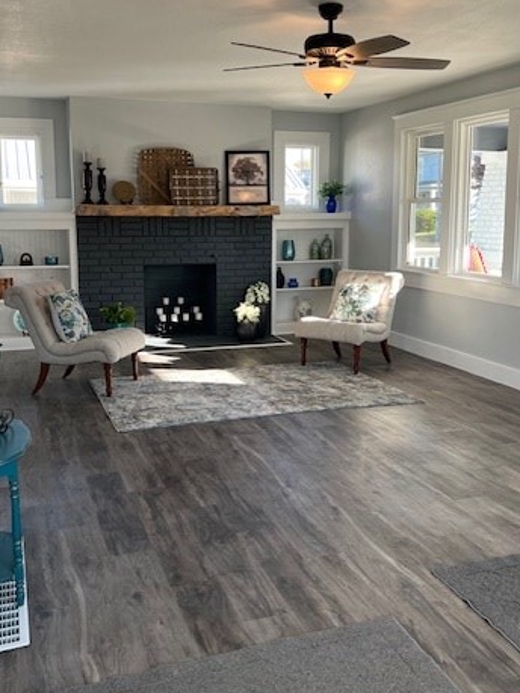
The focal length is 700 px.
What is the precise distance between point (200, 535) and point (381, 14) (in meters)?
2.89

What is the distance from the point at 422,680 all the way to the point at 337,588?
21.5 inches

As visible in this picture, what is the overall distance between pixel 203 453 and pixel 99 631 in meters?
1.70

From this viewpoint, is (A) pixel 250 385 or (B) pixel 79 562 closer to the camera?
(B) pixel 79 562

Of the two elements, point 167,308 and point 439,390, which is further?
point 167,308

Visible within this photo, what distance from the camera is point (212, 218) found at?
7.29 metres

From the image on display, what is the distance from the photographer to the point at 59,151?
6923 millimetres

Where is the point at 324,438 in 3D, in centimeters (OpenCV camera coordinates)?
(39, 55, 427)

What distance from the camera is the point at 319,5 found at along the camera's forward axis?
3549 mm

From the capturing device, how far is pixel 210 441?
419 cm

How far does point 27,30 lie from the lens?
13.4ft

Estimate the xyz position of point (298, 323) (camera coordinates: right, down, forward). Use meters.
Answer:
(0.34, -0.20, 6.18)

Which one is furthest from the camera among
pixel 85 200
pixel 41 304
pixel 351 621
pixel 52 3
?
pixel 85 200

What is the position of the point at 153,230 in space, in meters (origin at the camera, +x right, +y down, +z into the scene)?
(-1.09, -1.19, 7.13)

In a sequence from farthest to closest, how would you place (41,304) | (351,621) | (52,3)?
(41,304) > (52,3) > (351,621)

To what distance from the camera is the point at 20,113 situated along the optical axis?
22.1ft

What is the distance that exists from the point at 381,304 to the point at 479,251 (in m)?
0.93

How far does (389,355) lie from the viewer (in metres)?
6.41

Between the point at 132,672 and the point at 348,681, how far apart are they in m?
0.64

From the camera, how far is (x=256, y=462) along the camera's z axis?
386cm

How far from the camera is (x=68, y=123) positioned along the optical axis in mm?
6725

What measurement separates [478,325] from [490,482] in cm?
253

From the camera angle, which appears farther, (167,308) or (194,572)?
(167,308)
